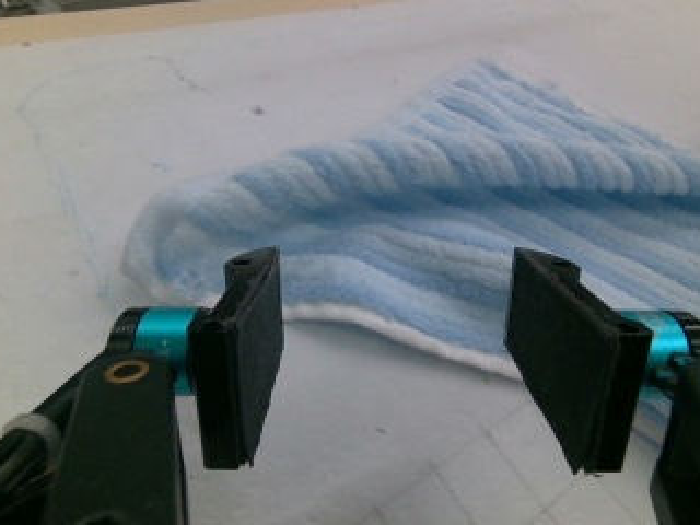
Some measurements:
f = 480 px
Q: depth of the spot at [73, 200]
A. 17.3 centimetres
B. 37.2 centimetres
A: A
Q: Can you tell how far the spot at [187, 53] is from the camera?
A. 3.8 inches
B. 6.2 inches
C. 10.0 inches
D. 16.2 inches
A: C
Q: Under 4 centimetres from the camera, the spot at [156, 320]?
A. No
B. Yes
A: A
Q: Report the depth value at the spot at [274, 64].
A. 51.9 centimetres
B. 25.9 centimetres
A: B
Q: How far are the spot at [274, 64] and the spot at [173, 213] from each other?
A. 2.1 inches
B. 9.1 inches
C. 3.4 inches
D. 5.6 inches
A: D
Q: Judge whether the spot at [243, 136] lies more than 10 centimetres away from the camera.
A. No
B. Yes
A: B
